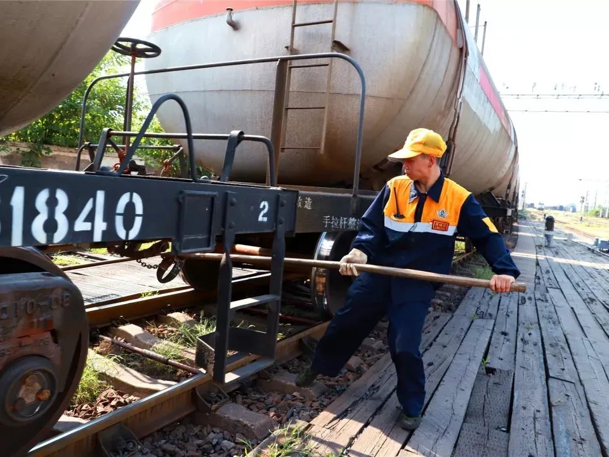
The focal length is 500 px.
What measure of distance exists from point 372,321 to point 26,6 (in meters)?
2.58

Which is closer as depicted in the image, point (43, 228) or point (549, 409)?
point (43, 228)

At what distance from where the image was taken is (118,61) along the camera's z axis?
1472cm

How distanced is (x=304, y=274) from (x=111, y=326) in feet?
6.22

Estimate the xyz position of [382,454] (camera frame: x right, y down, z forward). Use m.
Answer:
(0.42, 1.22, 2.70)

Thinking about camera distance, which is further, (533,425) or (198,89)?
(198,89)

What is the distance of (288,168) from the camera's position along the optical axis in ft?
15.5

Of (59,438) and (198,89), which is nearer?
(59,438)

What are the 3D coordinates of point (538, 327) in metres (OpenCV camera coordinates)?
(2.62, 1.11, 5.63)

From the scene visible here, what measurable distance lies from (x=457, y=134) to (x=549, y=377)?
301 cm

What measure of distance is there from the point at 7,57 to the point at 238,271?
19.0 ft

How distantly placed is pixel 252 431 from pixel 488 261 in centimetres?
173

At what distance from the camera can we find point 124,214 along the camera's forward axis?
186 cm

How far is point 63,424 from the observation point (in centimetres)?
264

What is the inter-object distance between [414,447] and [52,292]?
2.09m

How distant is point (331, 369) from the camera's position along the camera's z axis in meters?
3.40

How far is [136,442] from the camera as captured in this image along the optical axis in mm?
2544

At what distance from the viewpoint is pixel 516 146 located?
1518 cm

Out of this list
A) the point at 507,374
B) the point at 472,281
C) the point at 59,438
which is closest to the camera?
the point at 59,438

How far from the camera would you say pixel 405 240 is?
3182 mm

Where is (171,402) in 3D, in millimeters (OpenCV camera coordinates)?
(-776, 1016, 2897)

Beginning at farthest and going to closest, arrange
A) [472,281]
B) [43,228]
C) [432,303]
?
[432,303] → [472,281] → [43,228]

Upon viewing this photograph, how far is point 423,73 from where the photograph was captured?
439cm
